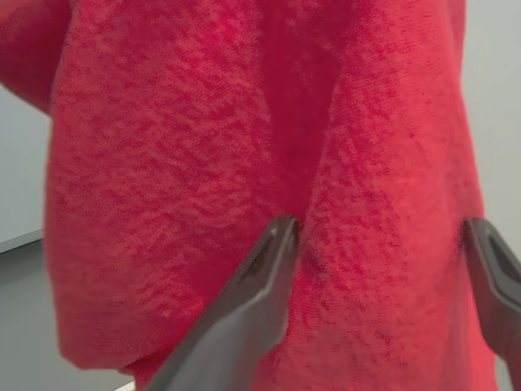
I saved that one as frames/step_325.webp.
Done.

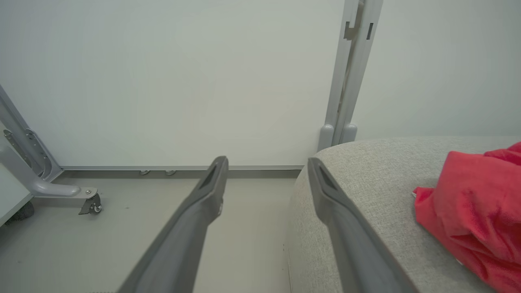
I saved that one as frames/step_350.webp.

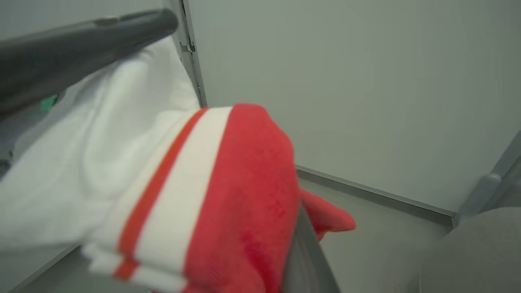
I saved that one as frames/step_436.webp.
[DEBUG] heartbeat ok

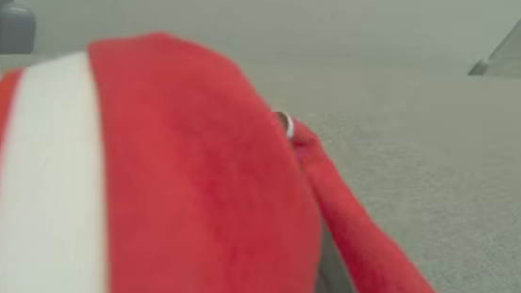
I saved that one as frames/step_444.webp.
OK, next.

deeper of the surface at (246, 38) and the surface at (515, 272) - The surface at (246, 38).
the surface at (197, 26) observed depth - 647mm.
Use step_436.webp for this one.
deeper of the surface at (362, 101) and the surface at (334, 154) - The surface at (334, 154).
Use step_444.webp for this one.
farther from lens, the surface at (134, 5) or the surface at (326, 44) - The surface at (326, 44).
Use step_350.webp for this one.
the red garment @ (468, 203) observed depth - 131mm.
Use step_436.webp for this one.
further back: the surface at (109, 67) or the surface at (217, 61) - The surface at (217, 61).
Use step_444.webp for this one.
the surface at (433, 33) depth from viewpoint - 886mm.
